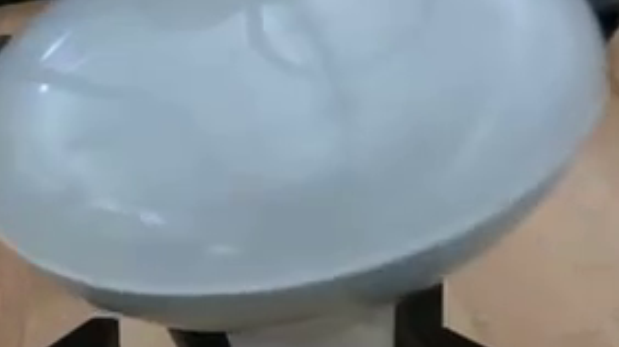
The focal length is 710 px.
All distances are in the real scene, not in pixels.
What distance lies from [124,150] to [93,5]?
0.031m

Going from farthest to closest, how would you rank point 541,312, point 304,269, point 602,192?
point 602,192, point 541,312, point 304,269

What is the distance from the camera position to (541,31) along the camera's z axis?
0.093 m

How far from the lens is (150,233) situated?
0.081 meters

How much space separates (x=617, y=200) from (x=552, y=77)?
0.263 meters

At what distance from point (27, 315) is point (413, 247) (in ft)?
0.806

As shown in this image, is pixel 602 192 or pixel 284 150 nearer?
pixel 284 150

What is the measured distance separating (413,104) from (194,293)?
0.110 ft

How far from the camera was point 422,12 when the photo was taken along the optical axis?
94 mm

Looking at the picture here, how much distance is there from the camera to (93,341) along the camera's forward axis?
90mm

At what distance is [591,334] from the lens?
0.901 ft

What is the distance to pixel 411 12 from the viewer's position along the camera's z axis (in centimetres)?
9.4

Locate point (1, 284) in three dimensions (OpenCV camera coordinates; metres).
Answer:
(-0.137, 0.049, 0.298)

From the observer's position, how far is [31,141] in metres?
0.088

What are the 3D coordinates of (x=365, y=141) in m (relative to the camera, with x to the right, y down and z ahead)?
(0.006, -0.004, 0.084)

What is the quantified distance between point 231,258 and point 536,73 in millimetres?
42

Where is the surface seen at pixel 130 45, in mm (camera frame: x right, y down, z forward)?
(-24, -17, 96)

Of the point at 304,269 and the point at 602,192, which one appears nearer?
the point at 304,269

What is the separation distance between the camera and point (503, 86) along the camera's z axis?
89 millimetres

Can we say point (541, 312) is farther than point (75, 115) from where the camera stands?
Yes

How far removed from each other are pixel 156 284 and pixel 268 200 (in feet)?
0.053

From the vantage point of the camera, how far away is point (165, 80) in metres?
0.091

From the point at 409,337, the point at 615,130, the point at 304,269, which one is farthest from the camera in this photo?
the point at 615,130
